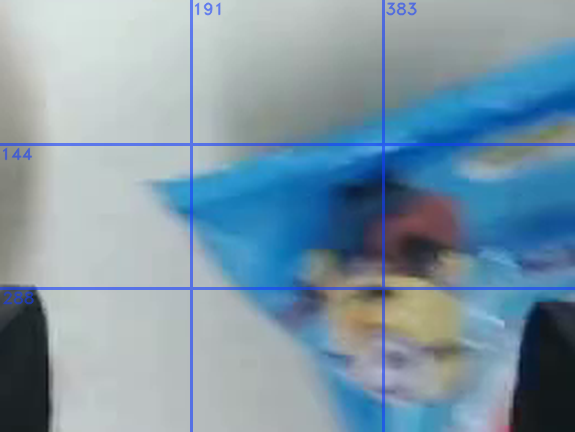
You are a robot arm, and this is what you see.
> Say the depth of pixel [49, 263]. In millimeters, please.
~229 millimetres
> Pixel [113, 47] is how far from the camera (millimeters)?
~213 millimetres
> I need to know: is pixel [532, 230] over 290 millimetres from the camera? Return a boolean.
False
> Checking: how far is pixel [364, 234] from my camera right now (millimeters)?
~177 millimetres
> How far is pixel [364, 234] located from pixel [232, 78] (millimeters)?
~52 millimetres
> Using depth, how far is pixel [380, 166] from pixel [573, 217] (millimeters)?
~31 millimetres
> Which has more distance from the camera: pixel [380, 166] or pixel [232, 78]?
Pixel [232, 78]
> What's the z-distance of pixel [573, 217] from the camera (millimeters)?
~168 millimetres
